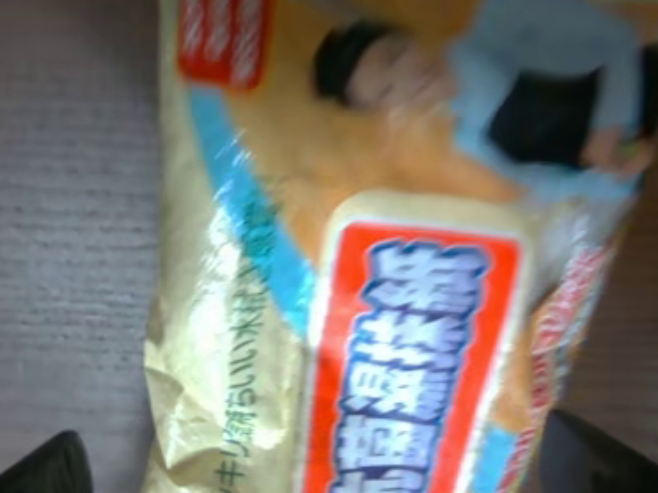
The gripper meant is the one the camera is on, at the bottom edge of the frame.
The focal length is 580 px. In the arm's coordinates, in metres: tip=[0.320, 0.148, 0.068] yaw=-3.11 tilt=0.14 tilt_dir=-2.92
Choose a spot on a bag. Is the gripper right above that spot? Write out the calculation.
Bag: pixel (421, 94)
Going straight down, the gripper lands at: (280, 373)
Error right in the picture ~ 0.026 m
Error up in the picture ~ 0.057 m
Picture right, in the arm's axes = (cos(yaw), sin(yaw)) = (cos(-3.11), sin(-3.11)) = (-1.000, -0.032)
Picture up, in the arm's axes = (-sin(yaw), cos(yaw)) = (0.032, -1.000)
Move = error right * picture right + error up * picture up = 0.026 * (-1.000, -0.032) + 0.057 * (0.032, -1.000) = (-0.024, -0.058) m
New position = tip + move = (0.320, 0.148) + (-0.024, -0.058) = (0.296, 0.090) m
Length of the move = sqrt((-0.024)**2 + (-0.058)**2) = 0.063 m
Lined up (within 0.02 m)? 0.063 >= 0.02, so no
